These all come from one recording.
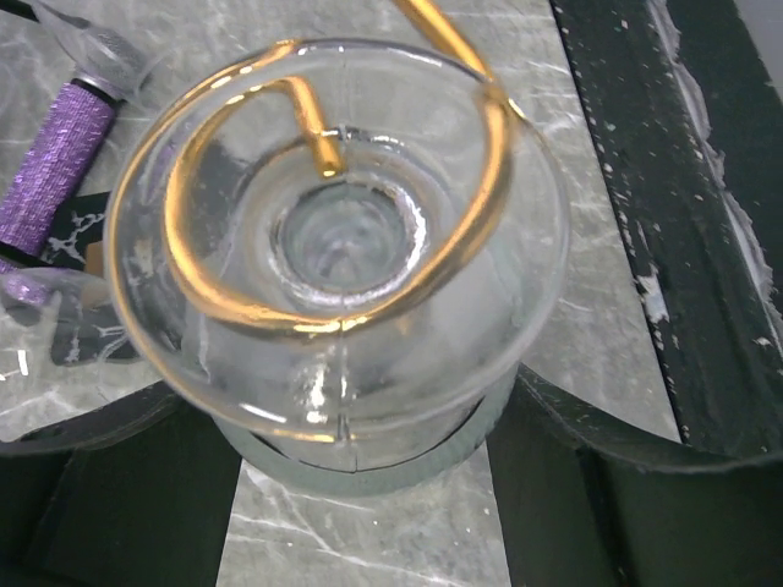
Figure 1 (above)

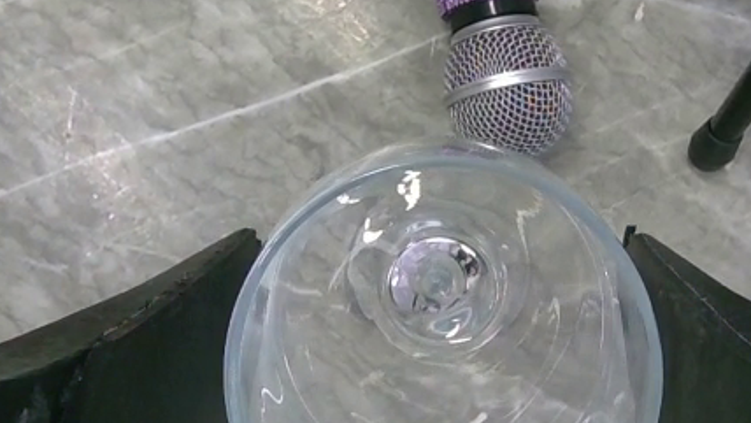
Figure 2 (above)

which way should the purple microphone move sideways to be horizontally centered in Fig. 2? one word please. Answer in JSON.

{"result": "left"}

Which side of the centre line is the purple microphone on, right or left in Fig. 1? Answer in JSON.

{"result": "left"}

